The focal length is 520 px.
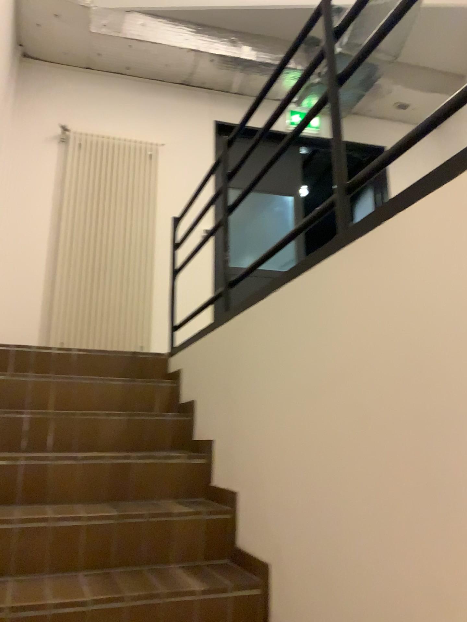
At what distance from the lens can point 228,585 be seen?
5.23 feet

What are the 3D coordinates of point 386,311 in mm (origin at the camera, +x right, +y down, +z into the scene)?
(357, 15, 1201)

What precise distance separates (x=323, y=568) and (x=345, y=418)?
15.0 inches

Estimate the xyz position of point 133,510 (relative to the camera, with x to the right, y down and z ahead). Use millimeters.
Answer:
(-347, 724, 1824)

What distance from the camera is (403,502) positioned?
3.54 feet

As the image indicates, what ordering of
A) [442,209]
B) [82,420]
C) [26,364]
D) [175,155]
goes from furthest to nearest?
1. [175,155]
2. [26,364]
3. [82,420]
4. [442,209]

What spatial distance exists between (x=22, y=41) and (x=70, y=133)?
0.86 metres

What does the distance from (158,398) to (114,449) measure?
0.42 meters

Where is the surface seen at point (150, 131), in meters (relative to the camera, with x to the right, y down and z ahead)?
(-0.74, -1.58, 4.73)

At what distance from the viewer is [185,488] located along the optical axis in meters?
2.17

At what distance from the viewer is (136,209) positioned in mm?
4480

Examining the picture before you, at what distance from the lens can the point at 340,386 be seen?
1.34m

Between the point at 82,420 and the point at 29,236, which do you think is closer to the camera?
the point at 82,420

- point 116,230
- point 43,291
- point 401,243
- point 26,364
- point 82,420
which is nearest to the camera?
point 401,243

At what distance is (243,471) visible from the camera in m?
1.83

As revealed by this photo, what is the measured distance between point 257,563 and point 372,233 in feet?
3.59

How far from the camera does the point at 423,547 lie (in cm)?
101

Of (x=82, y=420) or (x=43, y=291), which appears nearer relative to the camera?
(x=82, y=420)

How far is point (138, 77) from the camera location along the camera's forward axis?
489 cm

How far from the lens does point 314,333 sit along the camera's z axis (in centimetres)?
150

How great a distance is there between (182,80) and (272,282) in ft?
12.7

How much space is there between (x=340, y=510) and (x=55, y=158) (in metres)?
4.03

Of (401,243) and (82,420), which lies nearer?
(401,243)
